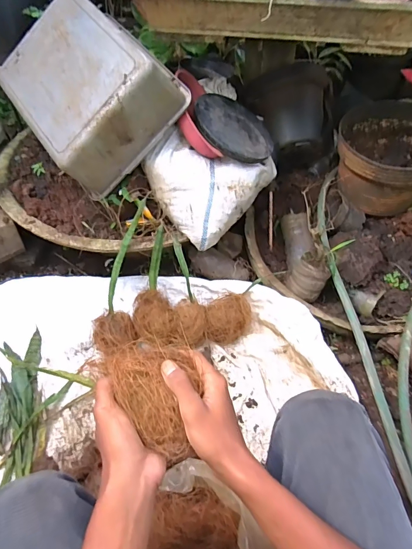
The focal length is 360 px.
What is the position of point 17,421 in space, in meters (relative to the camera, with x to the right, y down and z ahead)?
(-0.381, 0.296, 0.726)

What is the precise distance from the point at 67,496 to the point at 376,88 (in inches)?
69.90

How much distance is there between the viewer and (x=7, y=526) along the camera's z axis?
12.73 inches

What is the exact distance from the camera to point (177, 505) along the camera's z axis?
0.585 metres

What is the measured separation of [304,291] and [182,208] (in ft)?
1.135

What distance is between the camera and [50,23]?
741mm

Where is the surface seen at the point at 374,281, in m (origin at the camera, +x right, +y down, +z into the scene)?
(0.416, 0.018, 0.887)

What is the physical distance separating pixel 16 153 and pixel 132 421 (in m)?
0.906

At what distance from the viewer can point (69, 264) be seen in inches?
37.34

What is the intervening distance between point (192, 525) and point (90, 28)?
0.885 metres

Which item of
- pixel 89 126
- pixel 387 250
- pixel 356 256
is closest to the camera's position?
pixel 89 126

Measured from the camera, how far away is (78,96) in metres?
0.682

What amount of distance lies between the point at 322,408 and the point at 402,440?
16.67 inches

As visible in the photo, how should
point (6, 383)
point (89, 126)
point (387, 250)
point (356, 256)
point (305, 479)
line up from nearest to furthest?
point (305, 479), point (89, 126), point (6, 383), point (356, 256), point (387, 250)

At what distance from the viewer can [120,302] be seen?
88.8 centimetres

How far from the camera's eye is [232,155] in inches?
30.25

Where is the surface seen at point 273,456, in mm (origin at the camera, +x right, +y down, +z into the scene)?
(81, 218, 431)

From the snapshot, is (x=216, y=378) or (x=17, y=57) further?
(x=17, y=57)

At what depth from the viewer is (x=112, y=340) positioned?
778mm

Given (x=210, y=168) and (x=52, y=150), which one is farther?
(x=210, y=168)

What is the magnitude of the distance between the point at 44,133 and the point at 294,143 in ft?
2.058

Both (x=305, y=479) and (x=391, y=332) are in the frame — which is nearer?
(x=305, y=479)

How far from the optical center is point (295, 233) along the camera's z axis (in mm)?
1003
